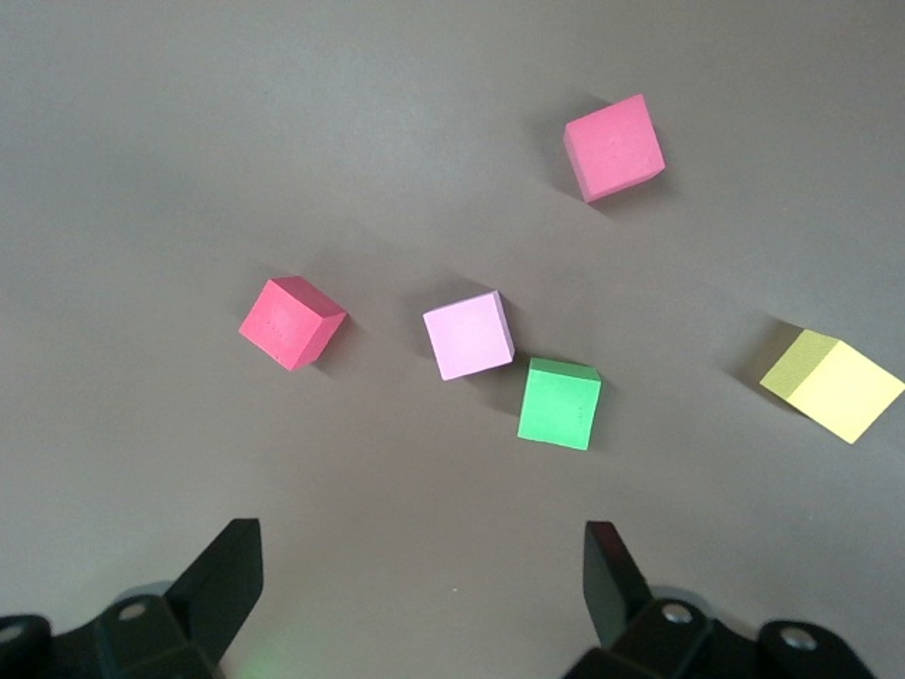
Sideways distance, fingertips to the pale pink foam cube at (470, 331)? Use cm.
right: 2.1 cm
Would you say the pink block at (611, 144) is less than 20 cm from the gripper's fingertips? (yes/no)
no
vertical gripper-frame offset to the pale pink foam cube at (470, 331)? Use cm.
up: 4.7 cm
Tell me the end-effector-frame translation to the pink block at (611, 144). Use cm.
right: 13.0 cm, up: 19.4 cm, forward: 27.7 cm
